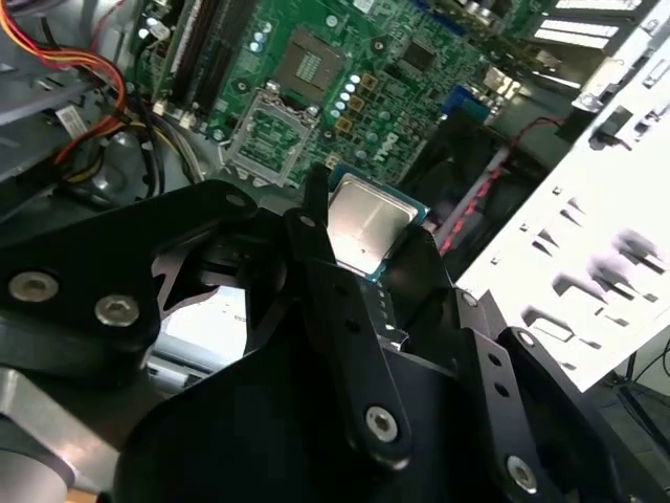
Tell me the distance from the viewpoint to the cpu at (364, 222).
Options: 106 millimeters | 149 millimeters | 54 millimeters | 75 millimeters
149 millimeters
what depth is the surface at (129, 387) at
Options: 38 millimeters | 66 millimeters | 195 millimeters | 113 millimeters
66 millimeters
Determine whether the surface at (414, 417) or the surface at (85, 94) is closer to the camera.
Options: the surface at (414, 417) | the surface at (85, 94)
the surface at (414, 417)
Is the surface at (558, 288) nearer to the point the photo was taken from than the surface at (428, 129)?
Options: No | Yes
No
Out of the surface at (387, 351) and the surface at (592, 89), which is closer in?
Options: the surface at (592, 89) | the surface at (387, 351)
the surface at (387, 351)
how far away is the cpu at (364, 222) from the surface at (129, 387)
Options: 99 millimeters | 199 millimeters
99 millimeters
